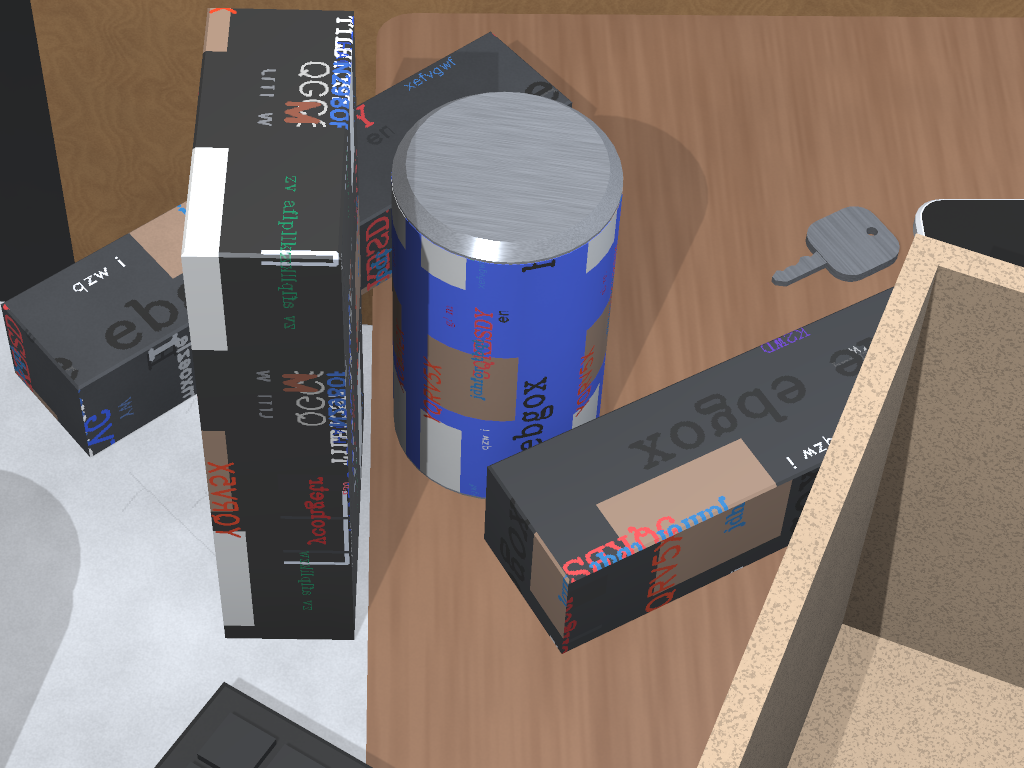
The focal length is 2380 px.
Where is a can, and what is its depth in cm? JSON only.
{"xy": [499, 280], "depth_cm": 66.4}
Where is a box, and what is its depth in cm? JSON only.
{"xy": [675, 481], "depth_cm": 71.0}
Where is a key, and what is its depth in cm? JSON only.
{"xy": [844, 248], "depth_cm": 81.7}
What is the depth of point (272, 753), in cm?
67.8
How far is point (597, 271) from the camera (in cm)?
68.0
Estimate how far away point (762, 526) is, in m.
0.725
